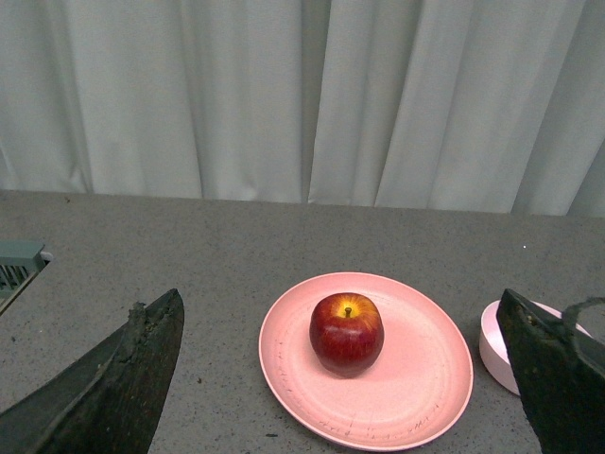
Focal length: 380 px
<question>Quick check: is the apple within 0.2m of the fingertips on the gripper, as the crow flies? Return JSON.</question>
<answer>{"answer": false}</answer>
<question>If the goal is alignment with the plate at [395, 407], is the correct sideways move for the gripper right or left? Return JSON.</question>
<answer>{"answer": "right"}</answer>
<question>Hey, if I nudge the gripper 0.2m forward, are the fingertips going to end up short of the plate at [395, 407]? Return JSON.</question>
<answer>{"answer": false}</answer>
